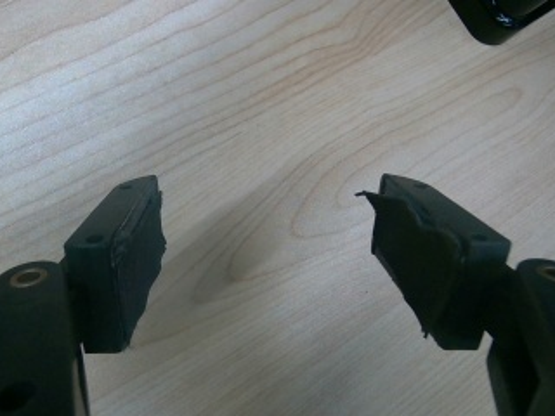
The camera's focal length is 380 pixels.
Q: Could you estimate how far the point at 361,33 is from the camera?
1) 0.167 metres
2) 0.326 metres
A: 1
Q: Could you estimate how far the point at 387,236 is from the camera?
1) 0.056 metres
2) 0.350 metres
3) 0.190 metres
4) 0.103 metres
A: 4
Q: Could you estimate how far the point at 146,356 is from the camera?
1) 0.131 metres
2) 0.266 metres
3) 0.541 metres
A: 1
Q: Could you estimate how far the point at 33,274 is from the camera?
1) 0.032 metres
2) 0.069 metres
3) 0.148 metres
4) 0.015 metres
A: 2
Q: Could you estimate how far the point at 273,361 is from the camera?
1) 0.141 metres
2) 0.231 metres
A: 1
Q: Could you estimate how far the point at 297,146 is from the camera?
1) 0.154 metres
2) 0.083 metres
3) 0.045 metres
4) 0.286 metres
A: 1
